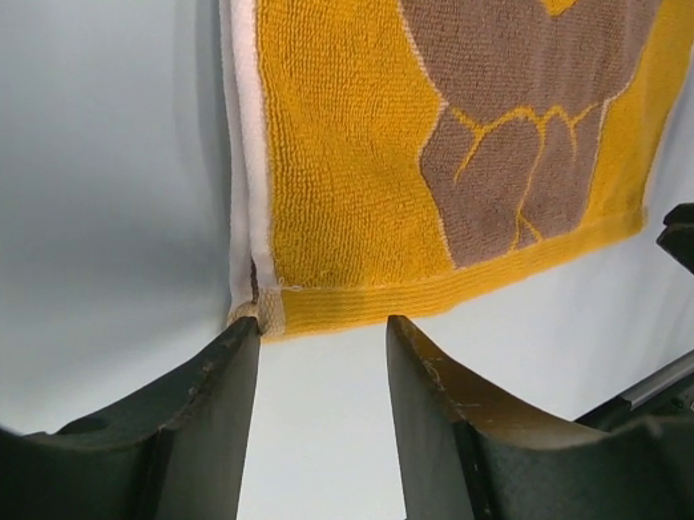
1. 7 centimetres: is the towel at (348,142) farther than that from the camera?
Yes.
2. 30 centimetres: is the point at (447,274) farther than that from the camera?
No.
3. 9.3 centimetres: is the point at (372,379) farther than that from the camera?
Yes.
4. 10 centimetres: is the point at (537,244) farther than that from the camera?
Yes.
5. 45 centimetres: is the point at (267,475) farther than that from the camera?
No.
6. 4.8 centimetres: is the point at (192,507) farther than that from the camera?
Yes.
